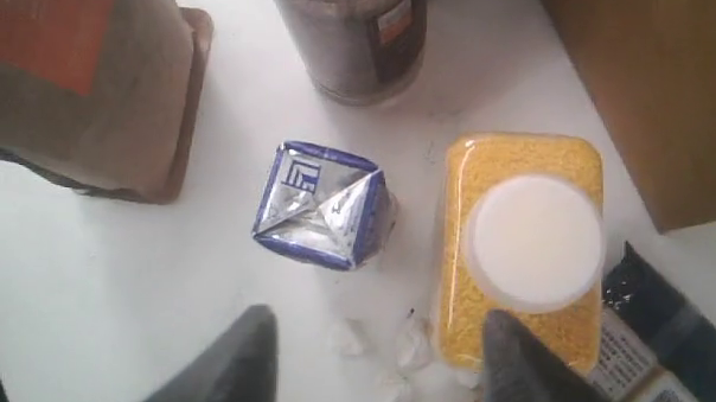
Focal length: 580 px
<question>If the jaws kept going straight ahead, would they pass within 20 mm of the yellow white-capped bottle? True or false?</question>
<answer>False.</answer>
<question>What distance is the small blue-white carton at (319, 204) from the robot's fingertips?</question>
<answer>118 mm.</answer>
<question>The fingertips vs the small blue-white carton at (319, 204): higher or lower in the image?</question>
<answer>Lower.</answer>
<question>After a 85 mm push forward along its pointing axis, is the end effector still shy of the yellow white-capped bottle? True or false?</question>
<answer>False.</answer>
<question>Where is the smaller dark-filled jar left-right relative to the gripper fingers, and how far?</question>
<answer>Left by 12 mm.</answer>
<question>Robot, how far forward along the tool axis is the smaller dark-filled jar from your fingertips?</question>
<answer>145 mm.</answer>
